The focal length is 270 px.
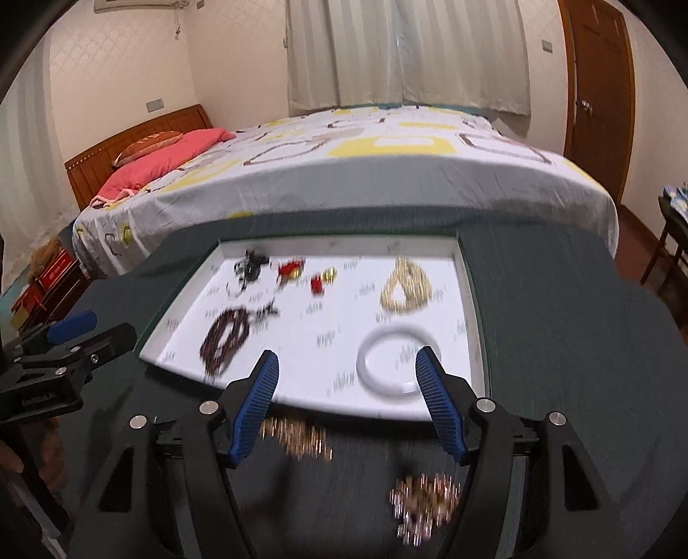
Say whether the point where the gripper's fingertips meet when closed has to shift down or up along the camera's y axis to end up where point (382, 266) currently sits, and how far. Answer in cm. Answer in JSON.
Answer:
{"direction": "up", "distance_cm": 6.1}

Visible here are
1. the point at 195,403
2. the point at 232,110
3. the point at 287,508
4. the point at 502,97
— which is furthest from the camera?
the point at 232,110

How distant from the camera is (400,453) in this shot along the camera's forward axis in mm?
155

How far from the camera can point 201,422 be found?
63 millimetres

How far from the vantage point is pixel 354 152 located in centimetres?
46.7

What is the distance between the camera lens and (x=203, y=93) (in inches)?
59.26

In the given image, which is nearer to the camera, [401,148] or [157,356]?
[157,356]

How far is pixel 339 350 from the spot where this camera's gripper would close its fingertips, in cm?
9.9

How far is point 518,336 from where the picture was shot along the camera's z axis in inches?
8.25

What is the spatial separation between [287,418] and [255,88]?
85.55 inches

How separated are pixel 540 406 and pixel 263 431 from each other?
223 mm

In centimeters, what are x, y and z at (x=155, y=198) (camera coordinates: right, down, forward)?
(-56.5, -26.6, 59.2)

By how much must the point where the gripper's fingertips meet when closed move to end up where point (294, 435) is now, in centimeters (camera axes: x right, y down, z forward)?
(-4.0, 7.1, 4.0)

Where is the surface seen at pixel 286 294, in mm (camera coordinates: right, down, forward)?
(-68, 7, 290)

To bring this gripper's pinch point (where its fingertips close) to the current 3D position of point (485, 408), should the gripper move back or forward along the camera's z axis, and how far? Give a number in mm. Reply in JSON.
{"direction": "back", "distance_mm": 59}

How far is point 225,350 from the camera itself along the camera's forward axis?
0.761 feet

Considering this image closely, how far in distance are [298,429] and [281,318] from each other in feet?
0.40

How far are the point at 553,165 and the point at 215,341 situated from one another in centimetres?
66.6

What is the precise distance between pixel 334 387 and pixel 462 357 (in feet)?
0.36

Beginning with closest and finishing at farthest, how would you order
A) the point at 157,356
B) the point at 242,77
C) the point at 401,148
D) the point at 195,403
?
the point at 195,403, the point at 157,356, the point at 401,148, the point at 242,77

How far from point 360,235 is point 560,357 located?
0.26 m

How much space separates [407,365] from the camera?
0.674ft

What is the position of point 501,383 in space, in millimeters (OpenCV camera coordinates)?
(126, 78, 179)

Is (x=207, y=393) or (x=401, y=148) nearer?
(x=207, y=393)

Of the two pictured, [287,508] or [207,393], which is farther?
[207,393]

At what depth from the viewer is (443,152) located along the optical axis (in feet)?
1.35

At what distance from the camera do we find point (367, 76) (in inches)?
50.40
